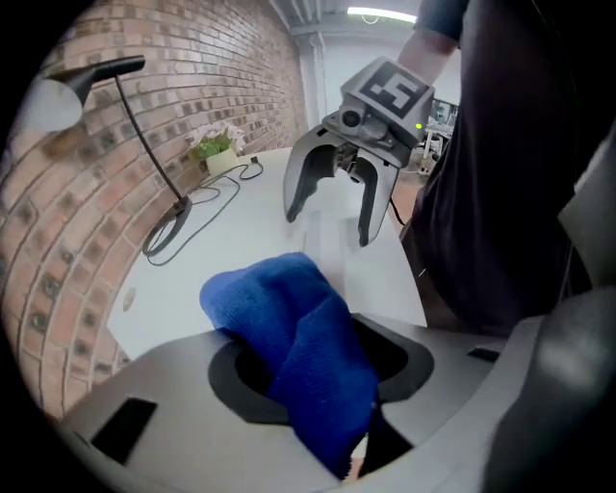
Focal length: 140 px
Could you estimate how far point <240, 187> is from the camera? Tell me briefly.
Maybe 35.5cm.
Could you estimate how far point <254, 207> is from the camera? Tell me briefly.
Maybe 28.0cm.
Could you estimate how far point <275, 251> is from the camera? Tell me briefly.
Maybe 19.8cm.
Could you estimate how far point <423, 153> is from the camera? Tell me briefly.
Maybe 274.7cm.
